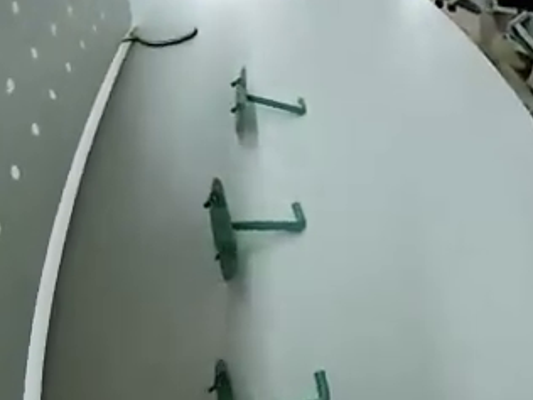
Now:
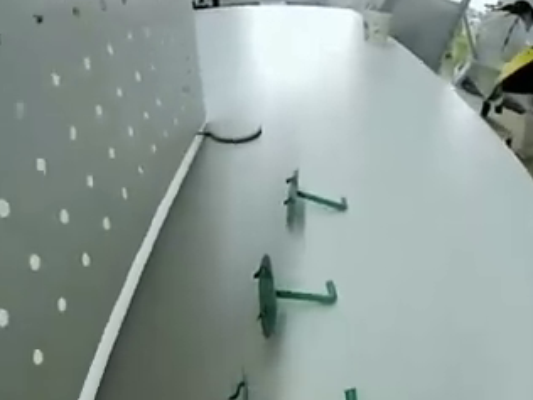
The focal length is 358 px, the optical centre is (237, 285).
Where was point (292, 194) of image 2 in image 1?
[240, 100]
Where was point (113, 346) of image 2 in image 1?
[52, 312]
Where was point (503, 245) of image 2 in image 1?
[481, 156]
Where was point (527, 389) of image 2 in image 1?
[515, 320]
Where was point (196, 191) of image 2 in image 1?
[127, 103]
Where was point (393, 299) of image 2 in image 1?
[368, 219]
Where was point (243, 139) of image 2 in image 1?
[176, 41]
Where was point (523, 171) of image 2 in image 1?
[494, 76]
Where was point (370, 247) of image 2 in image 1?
[335, 157]
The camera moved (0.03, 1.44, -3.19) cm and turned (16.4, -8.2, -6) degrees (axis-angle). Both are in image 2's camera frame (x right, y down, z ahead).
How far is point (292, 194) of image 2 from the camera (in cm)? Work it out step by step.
Same point in image 1: (240, 100)
Lens distortion: too large to triangulate
Depth by eye ≈ 23.8 cm
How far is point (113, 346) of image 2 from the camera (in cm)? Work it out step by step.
Same point in image 1: (52, 312)
Lens distortion: too large to triangulate
Depth by eye ≈ 18.2 cm
